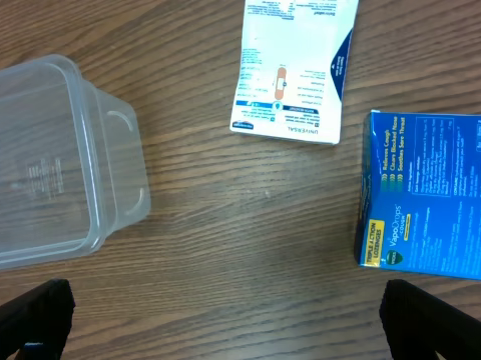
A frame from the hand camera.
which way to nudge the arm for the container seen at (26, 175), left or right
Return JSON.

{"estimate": "left"}

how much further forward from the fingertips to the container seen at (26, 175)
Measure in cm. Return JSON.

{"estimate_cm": 23.3}

